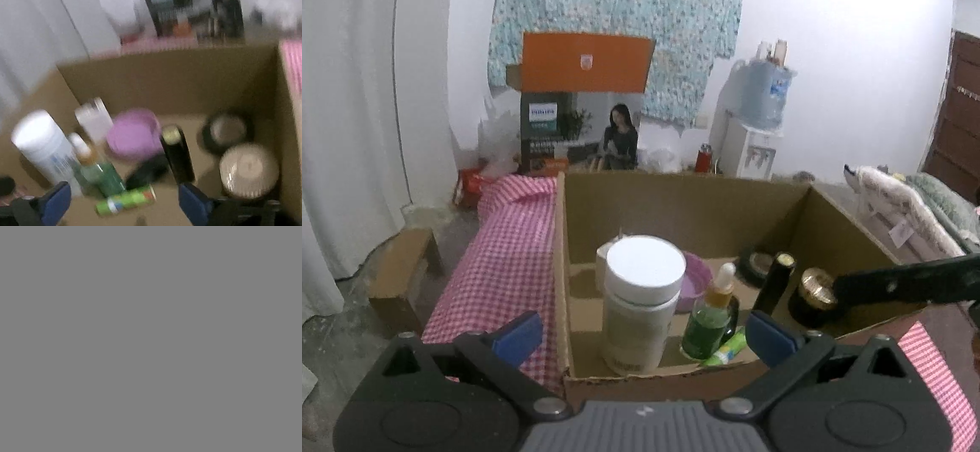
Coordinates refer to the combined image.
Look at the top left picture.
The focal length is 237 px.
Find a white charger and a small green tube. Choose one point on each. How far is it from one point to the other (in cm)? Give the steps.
White charger: at (93, 120), depth: about 34.6 cm
Small green tube: at (125, 200), depth: about 25.5 cm
Difference across the image: about 10.4 cm
Depth difference = 34.6 - 25.5 = 9.1 cm
Total distance = sqrt(difference across the image^2 + depth difference^2) = sqrt(10.4^2 + 9.1^2) = 13.8 cm
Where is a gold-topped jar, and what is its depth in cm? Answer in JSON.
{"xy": [250, 171], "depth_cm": 19.0}
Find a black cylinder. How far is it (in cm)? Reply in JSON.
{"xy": [178, 155], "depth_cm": 21.8}
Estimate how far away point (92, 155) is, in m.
0.241
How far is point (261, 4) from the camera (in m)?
1.314
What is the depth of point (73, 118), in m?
0.375
